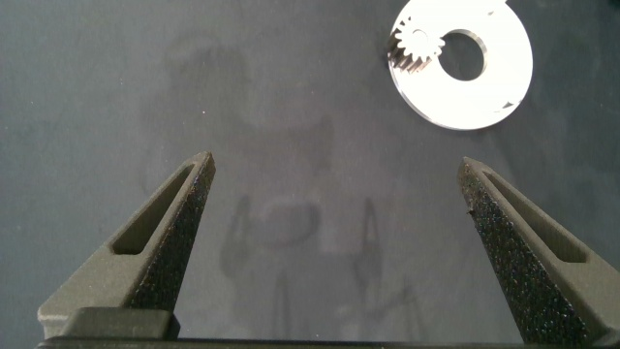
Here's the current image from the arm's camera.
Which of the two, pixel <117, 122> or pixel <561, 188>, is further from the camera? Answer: pixel <561, 188>
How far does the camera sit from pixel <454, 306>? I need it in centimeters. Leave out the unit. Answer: 27.1
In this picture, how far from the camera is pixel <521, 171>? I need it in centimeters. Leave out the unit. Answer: 29.1
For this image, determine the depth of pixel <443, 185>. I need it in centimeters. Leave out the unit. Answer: 28.1
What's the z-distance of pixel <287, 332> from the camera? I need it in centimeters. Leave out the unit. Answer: 25.3
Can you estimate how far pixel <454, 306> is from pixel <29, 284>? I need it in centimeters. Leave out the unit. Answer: 34.1
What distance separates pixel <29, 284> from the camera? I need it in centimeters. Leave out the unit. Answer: 23.5
